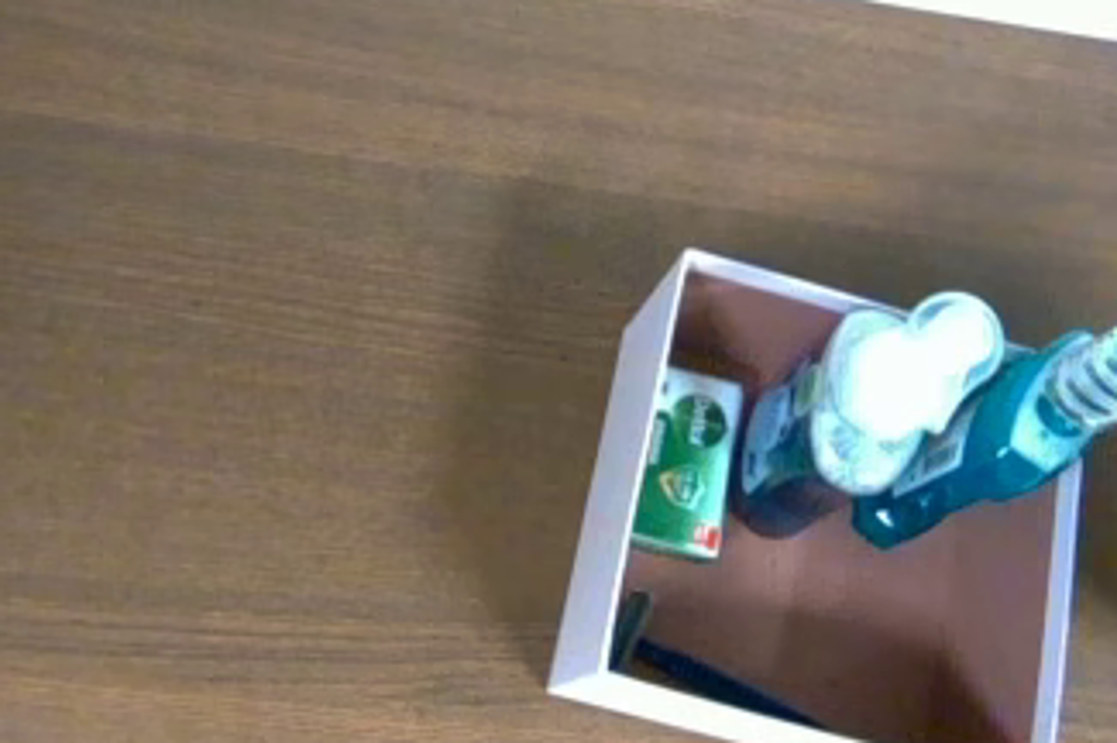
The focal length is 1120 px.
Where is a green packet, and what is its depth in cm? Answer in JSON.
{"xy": [695, 400], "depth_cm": 53.7}
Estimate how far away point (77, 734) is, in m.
0.495
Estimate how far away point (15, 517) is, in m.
0.514
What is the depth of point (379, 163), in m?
0.578
